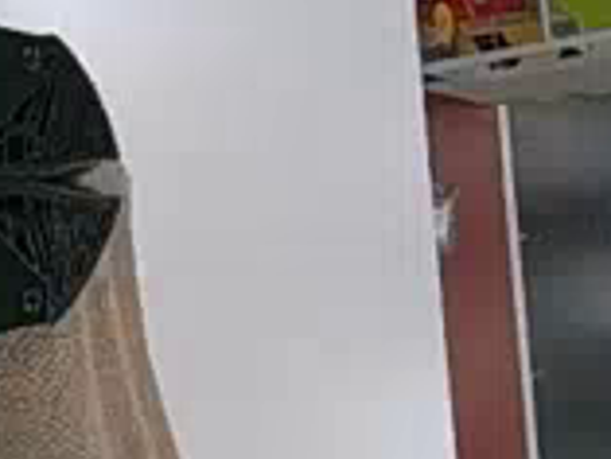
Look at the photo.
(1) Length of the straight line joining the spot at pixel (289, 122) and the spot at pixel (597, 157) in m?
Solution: 4.164m
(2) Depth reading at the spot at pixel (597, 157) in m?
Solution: 4.261m
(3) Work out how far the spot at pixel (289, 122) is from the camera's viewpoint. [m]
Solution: 0.406m
